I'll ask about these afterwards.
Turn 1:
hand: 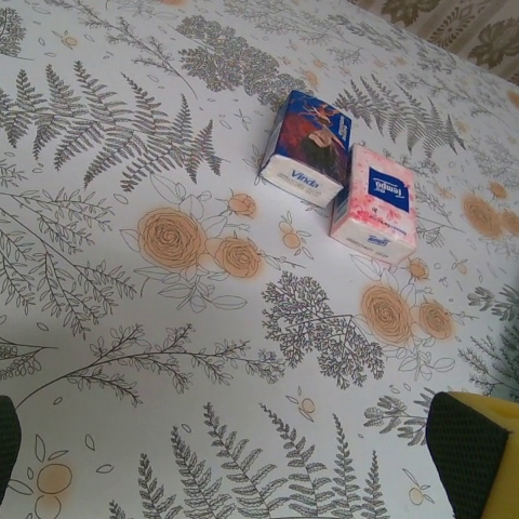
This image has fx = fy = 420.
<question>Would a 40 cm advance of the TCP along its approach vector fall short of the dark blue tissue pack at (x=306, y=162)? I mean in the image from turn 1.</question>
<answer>nope</answer>
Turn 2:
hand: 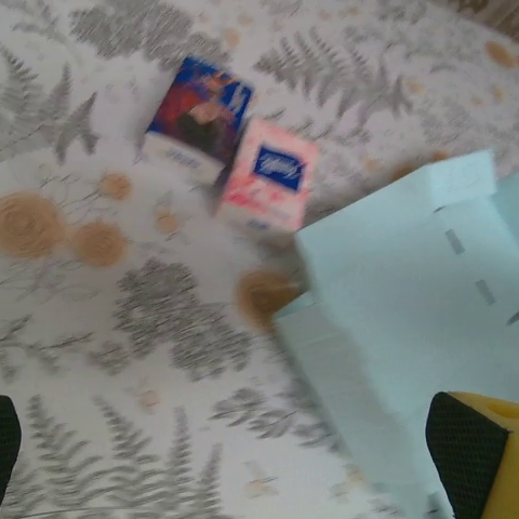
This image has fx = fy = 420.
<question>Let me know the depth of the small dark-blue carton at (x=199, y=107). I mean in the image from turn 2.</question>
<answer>about 26.4 cm</answer>
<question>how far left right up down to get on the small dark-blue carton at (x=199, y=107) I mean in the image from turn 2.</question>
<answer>left 1.1 cm and up 4.3 cm</answer>
